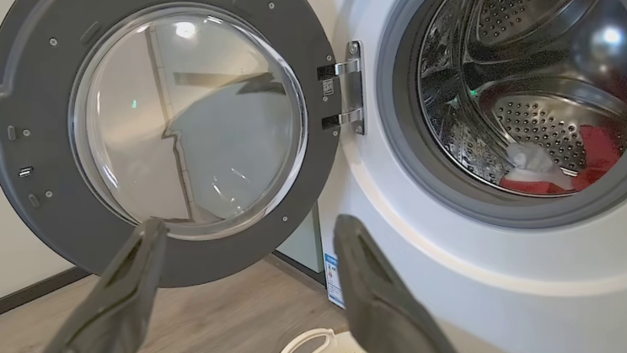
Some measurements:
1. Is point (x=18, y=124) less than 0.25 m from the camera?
no
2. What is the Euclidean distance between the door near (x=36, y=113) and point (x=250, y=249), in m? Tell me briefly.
Just about 0.344 m.
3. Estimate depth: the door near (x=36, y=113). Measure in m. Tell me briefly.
It's roughly 0.404 m from the lens.
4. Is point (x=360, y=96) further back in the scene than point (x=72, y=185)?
yes
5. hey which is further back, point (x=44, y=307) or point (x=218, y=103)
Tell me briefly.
Farther: point (x=44, y=307)
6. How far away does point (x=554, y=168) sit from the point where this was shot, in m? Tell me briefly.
It's roughly 0.688 m from the lens.
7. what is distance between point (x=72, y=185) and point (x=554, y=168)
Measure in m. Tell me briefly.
Straight line: 0.694 m.
